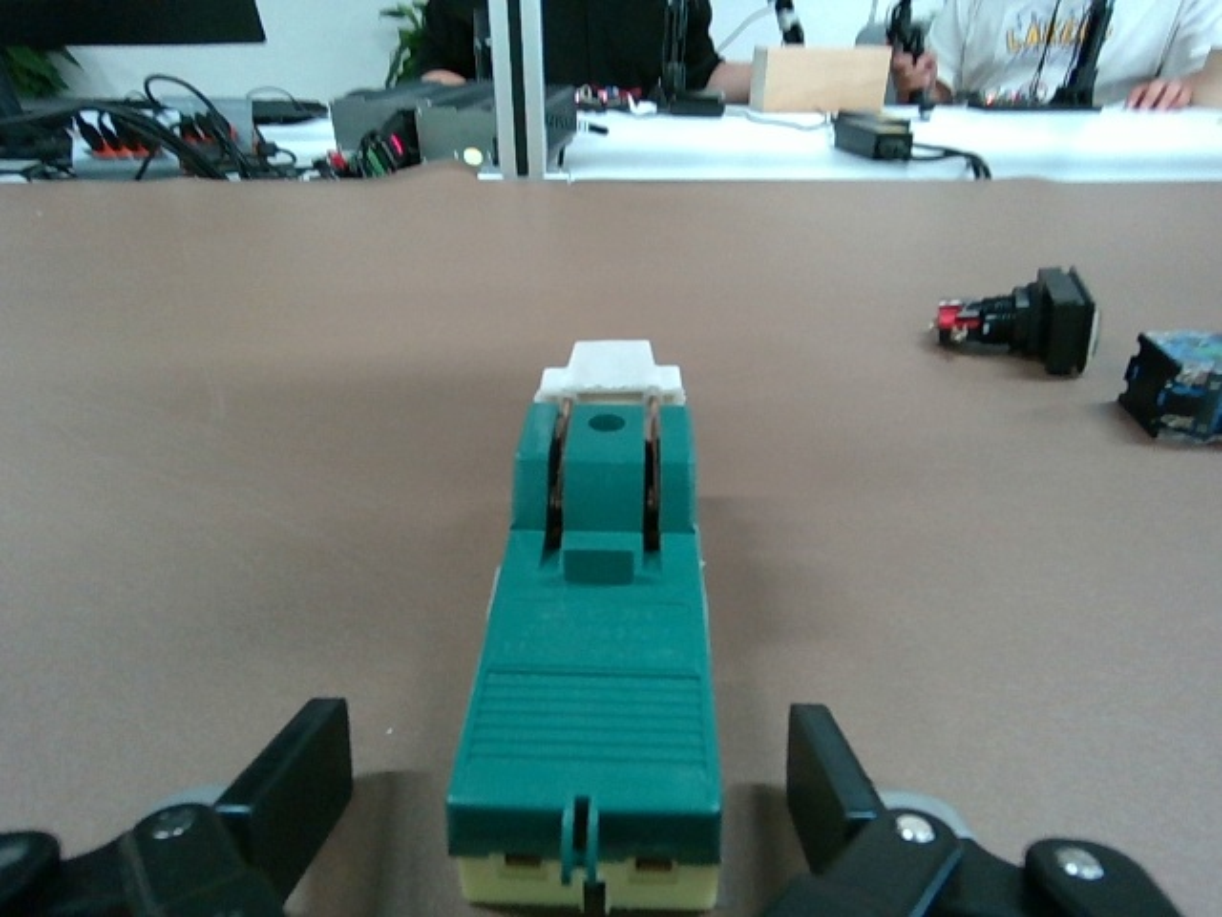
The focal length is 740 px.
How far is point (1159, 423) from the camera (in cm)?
27.0
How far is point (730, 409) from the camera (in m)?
0.291
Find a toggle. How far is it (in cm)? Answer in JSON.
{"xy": [611, 367], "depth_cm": 20.3}
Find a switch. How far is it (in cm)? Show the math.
Position in the image: (592, 688)
Edges: (485, 625), (709, 625)
Span in pixels = 709 − 485 = 224 px
Real span ≈ 4.4 cm
Distance = focal length × real span / span in pixels = 740 × 4.4 / 224 = 14.5 cm
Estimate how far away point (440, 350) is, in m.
0.340
